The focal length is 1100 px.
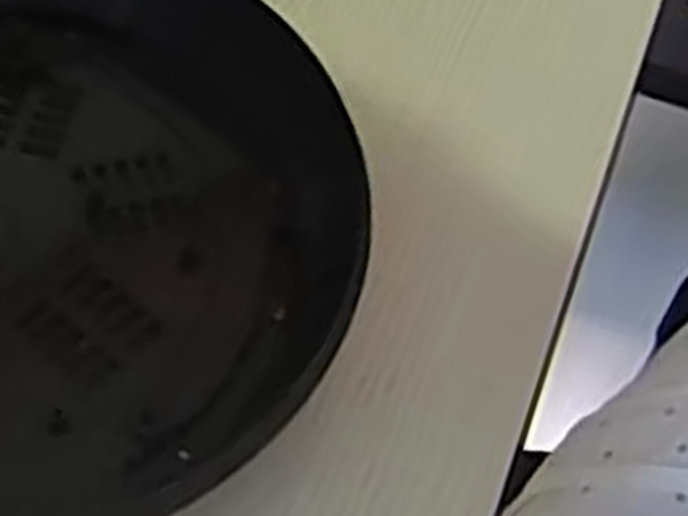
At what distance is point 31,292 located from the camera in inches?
13.97

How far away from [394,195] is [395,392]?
3.32 inches

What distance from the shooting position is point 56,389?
0.336m

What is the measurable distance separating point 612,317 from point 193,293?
1.742ft

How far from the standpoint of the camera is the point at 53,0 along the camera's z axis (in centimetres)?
42.3

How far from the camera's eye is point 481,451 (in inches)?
14.18

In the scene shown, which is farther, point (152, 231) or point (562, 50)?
point (562, 50)

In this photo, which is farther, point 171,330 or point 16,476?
point 171,330

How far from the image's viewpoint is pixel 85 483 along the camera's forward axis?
0.319 meters

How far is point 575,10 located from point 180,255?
8.63 inches

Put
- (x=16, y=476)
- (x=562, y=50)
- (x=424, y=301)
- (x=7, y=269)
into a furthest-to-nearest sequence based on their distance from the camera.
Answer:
1. (x=562, y=50)
2. (x=424, y=301)
3. (x=7, y=269)
4. (x=16, y=476)

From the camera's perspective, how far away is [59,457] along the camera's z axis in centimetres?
32.3

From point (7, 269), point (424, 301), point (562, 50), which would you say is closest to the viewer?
point (7, 269)

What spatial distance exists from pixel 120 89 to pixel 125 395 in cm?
13.1

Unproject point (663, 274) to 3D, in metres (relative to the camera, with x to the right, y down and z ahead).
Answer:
(0.213, 0.010, 0.804)

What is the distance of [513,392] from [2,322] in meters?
0.167

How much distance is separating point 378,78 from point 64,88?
0.129m

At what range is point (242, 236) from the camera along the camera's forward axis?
0.387 meters

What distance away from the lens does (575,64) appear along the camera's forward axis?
18.53 inches

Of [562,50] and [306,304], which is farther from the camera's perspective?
[562,50]

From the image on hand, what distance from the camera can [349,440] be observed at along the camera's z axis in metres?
0.358

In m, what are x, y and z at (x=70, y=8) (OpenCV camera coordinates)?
(-0.108, -0.100, 0.425)

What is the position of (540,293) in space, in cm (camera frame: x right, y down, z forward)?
(6.6, 1.2, 40.1)
